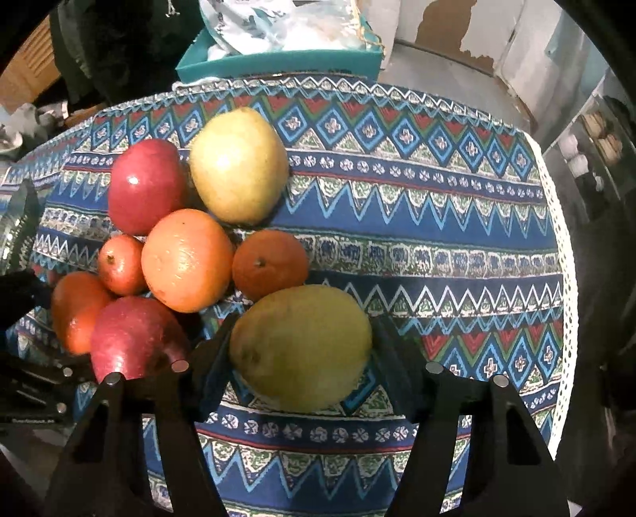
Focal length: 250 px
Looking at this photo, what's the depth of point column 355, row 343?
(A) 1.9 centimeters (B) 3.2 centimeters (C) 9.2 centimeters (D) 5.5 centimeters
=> C
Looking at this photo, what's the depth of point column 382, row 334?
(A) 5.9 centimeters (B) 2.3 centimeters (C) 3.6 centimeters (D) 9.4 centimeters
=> D
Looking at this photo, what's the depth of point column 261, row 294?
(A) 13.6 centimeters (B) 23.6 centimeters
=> A
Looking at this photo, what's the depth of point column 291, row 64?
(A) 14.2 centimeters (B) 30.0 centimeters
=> B
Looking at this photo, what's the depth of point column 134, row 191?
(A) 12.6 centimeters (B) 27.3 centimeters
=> A
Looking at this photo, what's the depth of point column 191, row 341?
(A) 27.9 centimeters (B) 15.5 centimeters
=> B
